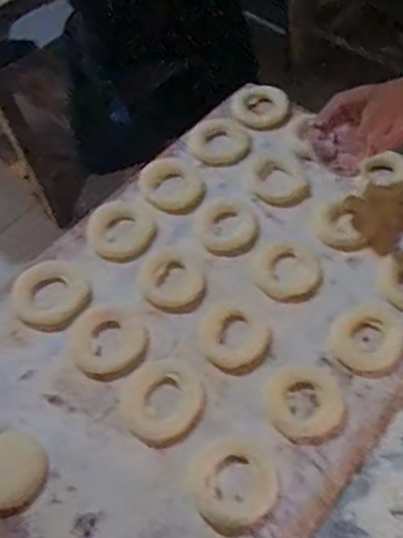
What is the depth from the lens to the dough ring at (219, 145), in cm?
75.7
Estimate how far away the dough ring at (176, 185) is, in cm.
71.2
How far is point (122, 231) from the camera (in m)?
0.675
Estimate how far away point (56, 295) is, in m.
0.635
